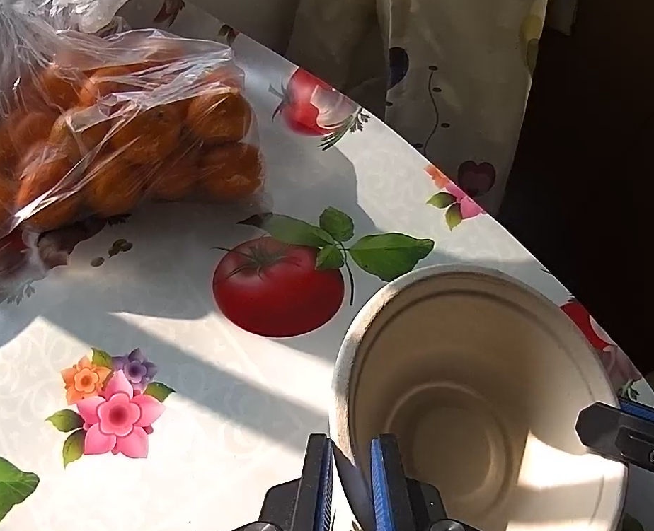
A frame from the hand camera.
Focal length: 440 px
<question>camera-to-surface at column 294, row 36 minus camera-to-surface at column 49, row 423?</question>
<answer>Around 16.1 inches.</answer>
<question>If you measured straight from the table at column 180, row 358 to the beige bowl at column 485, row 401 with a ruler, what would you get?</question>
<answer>Around 5.5 inches.</answer>
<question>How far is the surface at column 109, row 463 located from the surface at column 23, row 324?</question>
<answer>Around 3.5 inches.</answer>
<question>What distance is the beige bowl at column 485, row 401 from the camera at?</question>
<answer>Around 7.1 inches.</answer>
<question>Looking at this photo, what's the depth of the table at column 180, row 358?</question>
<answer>Around 7.4 inches.</answer>
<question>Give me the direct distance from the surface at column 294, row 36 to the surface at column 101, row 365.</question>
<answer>Around 21.3 inches.</answer>
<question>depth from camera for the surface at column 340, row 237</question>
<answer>Around 10.2 inches.</answer>
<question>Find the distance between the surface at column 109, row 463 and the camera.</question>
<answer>Around 5.9 inches.</answer>
